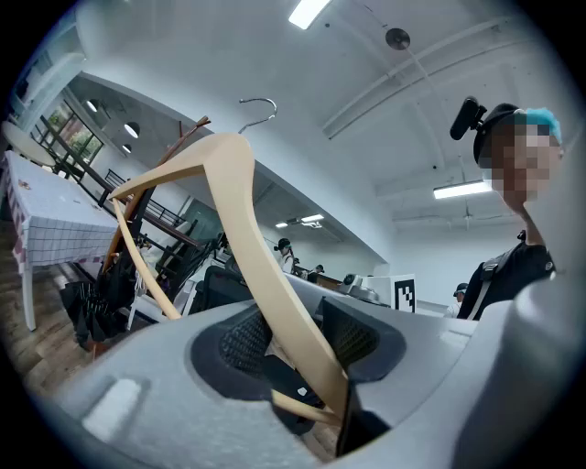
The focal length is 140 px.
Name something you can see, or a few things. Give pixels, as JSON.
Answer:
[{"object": "hanger", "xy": [248, 238]}]

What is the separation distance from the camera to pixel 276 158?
1.690 m

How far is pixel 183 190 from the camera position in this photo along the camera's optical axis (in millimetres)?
5024

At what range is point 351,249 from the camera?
4041 millimetres

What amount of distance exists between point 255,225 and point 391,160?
2843 mm

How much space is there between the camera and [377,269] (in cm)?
296.2

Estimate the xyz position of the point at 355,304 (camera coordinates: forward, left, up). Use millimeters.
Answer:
(75, -37, -45)

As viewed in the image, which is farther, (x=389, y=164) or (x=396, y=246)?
(x=396, y=246)

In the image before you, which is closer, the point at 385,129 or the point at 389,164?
the point at 385,129

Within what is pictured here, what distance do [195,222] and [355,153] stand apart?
20.654 feet

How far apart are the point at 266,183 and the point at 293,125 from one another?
2.588 m

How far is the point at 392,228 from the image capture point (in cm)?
291.7

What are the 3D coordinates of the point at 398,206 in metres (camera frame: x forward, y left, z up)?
(2.677, -2.358, 0.568)

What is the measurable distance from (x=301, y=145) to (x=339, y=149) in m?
0.773

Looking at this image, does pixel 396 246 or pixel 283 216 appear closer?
pixel 396 246

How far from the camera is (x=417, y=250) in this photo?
7.943 ft

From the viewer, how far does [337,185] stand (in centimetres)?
214.5

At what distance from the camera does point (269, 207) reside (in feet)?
18.682
